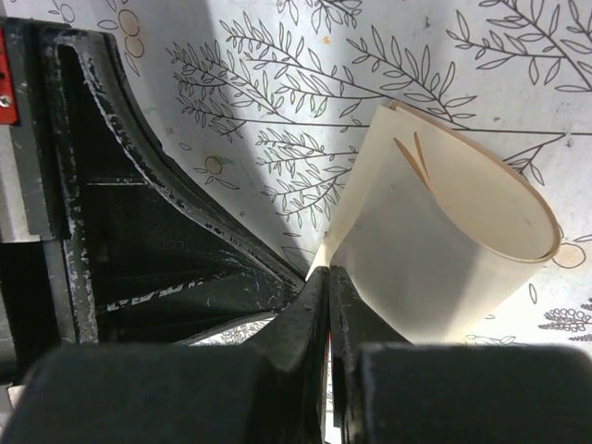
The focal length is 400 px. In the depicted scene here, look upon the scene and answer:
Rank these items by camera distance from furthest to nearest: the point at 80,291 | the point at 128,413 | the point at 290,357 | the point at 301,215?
the point at 301,215, the point at 80,291, the point at 290,357, the point at 128,413

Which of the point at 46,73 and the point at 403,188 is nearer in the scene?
the point at 46,73

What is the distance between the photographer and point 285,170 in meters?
0.151

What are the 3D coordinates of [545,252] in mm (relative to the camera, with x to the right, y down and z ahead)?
(75, 9, 113)

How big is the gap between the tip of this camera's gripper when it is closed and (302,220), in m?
0.025

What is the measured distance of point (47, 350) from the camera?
0.120 metres

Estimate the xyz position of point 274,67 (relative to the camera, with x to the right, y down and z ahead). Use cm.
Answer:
(-0.7, -5.0, 13.2)

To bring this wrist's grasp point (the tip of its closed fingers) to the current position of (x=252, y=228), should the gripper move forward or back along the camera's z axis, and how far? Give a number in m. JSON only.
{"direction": "forward", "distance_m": 0.027}

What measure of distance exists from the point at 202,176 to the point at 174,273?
0.050 metres

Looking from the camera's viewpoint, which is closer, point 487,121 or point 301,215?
point 487,121

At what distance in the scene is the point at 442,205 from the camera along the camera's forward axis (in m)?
0.120

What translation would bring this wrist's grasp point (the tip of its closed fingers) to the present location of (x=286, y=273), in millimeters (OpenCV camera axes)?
(-16, 0, 10)

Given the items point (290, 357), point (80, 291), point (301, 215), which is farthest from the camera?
point (301, 215)

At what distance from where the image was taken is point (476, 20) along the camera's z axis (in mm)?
97

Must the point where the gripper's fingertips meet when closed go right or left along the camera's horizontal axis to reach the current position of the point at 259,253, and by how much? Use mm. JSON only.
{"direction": "left", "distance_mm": 26}

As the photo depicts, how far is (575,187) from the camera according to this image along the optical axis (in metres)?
0.104

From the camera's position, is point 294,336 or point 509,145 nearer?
point 294,336

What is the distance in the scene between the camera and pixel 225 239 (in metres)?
0.140

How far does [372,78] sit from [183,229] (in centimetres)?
7.7

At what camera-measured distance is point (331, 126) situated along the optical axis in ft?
0.433

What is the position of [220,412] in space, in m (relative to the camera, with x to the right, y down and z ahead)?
(-0.006, 0.015, 0.031)

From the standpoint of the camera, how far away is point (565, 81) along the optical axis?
0.093m

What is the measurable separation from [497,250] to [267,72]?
0.306ft

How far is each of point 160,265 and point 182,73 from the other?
0.231 ft

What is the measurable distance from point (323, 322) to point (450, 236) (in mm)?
49

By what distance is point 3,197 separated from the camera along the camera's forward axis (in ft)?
0.320

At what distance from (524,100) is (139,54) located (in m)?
0.135
